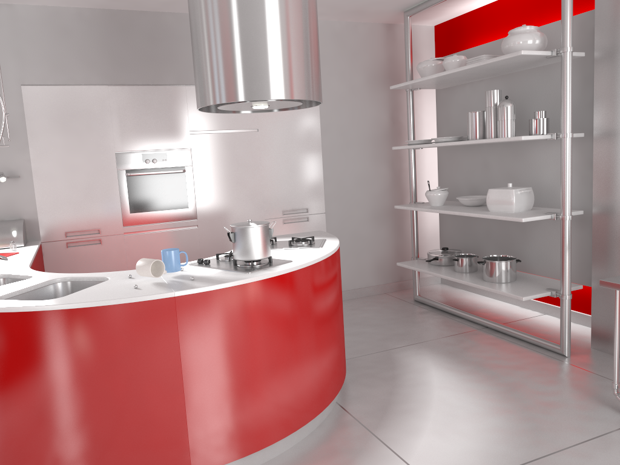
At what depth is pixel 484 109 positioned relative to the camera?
439 cm

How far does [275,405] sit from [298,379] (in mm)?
174

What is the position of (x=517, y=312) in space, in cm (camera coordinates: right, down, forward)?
(174, 67, 450)

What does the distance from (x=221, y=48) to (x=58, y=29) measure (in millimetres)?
2215

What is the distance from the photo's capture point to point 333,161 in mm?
5014

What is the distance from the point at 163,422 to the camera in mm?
2174

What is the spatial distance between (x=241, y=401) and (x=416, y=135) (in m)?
3.73

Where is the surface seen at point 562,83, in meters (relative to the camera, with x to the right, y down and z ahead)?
(1.54, -0.91, 3.27)

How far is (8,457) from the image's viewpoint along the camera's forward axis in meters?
2.14

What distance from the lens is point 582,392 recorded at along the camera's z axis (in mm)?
2982

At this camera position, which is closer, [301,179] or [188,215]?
[188,215]

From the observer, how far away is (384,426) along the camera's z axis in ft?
8.97

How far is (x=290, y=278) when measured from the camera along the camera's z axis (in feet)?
8.13

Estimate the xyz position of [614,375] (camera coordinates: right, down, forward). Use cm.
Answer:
(155, 72, 273)

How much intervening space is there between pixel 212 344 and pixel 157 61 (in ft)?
9.46

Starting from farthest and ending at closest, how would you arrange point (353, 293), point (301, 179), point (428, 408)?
point (353, 293) → point (301, 179) → point (428, 408)

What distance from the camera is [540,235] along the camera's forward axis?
3.99m

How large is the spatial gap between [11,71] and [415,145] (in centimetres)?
308

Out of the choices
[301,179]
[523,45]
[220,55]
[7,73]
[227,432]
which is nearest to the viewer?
[227,432]

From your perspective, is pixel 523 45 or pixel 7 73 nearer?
pixel 523 45

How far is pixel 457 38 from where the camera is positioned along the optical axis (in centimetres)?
502

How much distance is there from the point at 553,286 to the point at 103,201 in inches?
134

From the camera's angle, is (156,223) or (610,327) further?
(156,223)
